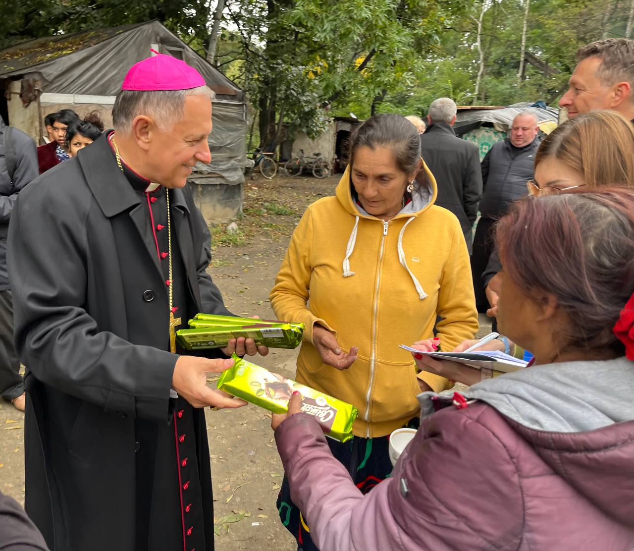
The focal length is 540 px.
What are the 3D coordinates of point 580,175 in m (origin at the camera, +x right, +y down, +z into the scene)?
(0.89, -0.34, 1.84)

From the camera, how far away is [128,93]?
184 centimetres

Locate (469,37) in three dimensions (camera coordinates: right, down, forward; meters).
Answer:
(10.22, -15.94, 36.47)

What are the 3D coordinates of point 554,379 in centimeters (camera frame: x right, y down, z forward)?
(45, 20, 103)

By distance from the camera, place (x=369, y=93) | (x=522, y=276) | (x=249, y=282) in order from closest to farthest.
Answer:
(x=522, y=276), (x=249, y=282), (x=369, y=93)

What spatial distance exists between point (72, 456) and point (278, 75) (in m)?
13.4

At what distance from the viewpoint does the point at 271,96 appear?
14844 mm

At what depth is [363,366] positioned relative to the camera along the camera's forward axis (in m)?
2.24

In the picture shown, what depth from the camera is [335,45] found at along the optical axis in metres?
10.6

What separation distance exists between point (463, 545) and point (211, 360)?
962mm

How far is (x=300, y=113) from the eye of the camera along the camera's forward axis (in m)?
16.3

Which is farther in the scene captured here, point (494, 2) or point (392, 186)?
point (494, 2)

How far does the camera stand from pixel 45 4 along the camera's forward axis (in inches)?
477

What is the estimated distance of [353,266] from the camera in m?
2.26

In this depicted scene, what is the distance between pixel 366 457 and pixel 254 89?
13.7 meters

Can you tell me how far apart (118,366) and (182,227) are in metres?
0.63

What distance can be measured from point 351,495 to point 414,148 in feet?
4.73

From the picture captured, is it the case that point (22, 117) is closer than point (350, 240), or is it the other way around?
point (350, 240)

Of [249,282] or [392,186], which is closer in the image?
[392,186]

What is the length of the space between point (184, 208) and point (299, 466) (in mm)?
1115

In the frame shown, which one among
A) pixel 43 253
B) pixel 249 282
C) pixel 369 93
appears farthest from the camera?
pixel 369 93

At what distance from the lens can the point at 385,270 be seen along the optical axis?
7.33 ft

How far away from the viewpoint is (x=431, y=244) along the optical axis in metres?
2.27
